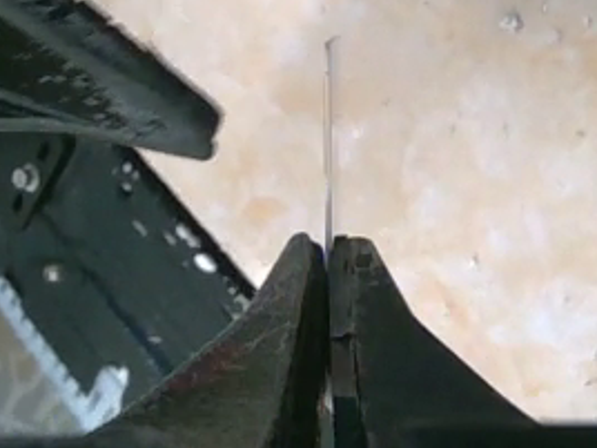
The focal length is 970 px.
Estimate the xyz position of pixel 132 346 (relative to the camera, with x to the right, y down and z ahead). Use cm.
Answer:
(-7.9, 5.7, 47.7)

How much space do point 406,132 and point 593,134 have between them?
0.249 feet

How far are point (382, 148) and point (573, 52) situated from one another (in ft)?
0.291

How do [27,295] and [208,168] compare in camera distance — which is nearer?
[208,168]

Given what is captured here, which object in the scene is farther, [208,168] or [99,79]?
[208,168]

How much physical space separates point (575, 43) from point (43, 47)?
23.4 cm

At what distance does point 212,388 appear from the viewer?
89 millimetres

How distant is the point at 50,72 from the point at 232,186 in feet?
0.951

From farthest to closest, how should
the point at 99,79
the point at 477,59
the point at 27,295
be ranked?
the point at 27,295
the point at 477,59
the point at 99,79

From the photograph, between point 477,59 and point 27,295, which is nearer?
point 477,59

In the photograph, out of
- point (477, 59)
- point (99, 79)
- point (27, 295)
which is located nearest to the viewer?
point (99, 79)

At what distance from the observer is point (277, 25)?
15.96 inches

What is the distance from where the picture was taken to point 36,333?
20.54 inches

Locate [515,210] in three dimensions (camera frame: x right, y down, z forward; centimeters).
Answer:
(8.0, -0.5, 35.2)

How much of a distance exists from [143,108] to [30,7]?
0.022 meters

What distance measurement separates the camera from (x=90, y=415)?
19.78 inches

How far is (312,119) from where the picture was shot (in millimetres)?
402

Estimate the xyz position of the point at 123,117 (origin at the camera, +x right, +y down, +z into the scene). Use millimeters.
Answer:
(-26, -16, 147)

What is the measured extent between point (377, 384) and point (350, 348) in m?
0.013

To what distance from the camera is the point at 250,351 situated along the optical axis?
99mm

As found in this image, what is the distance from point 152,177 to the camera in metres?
0.468

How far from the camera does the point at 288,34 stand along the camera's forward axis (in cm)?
40.3

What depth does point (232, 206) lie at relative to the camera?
0.436 metres
